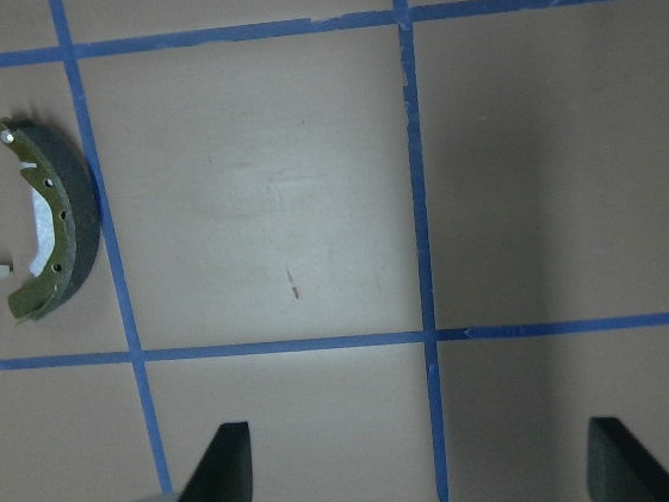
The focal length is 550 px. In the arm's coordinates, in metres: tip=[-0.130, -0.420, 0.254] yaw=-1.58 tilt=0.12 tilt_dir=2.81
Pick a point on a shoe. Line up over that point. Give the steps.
Shoe: pixel (54, 231)
Spot straight below the gripper: (404, 230)
Error right in the image ≈ -0.260 m
Error up in the image ≈ 0.008 m
Image right, in the arm's axes = (cos(yaw), sin(yaw)) = (cos(-1.58), sin(-1.58)) = (-0.009, -1.000)
Image up, in the arm's axes = (-sin(yaw), cos(yaw)) = (1.000, -0.009)
Move = error right × image right + error up × image up = -0.260 × (-0.009, -1.000) + 0.008 × (1.000, -0.009) = (0.010, 0.260) m
Target = tip + move = (-0.130, -0.420) + (0.010, 0.260) = (-0.120, -0.160) m
Distance to move = √(0.010² + 0.260²) = 0.260 m
Lined up before moving (within 0.02 m)? 0.260 ≥ 0.02, so no
